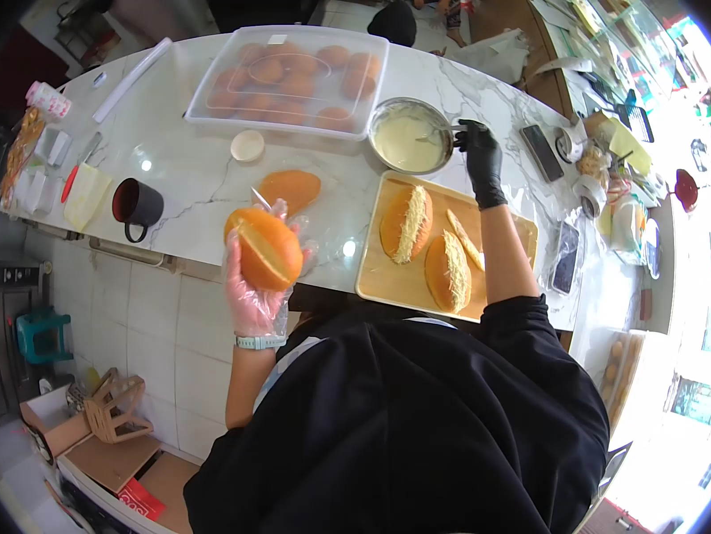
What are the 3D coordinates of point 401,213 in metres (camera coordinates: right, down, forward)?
(0.076, -0.089, 0.445)

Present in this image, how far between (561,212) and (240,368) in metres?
0.738

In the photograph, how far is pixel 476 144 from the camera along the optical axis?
357mm

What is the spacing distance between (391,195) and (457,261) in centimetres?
16.0

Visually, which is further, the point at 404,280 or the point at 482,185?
the point at 404,280

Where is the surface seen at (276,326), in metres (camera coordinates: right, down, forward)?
(-0.106, 0.080, 0.352)

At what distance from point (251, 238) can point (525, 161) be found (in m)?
0.592

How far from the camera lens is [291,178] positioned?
0.457 meters

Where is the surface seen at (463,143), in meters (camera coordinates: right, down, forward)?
(0.177, -0.203, 0.393)

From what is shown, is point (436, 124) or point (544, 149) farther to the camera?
point (544, 149)

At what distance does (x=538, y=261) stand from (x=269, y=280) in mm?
547

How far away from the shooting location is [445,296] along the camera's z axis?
0.453 metres

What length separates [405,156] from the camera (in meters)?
0.468

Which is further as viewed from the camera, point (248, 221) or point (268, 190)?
point (268, 190)

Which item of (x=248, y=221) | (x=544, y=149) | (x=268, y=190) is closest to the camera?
(x=248, y=221)

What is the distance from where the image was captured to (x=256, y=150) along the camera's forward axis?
44.6 cm

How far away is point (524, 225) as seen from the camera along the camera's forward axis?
0.474m

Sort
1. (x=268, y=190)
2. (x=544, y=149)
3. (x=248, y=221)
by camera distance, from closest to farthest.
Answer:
(x=248, y=221) → (x=268, y=190) → (x=544, y=149)

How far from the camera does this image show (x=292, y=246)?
0.337 meters

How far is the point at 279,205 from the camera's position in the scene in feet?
1.198

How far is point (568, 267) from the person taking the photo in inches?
19.50

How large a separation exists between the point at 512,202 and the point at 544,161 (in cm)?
19.0

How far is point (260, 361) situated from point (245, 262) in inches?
5.33
